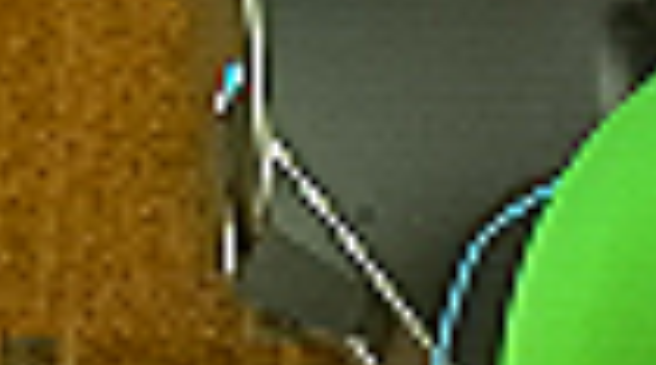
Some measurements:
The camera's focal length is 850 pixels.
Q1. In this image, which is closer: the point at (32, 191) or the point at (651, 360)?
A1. I'd say the point at (651, 360).

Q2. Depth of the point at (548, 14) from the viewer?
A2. I'd say 454 mm.

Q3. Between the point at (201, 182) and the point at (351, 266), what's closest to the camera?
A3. Looks like the point at (351, 266).

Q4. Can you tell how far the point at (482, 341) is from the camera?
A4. Maybe 421 mm.

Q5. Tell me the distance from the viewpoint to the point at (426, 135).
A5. I'd say 433 mm.

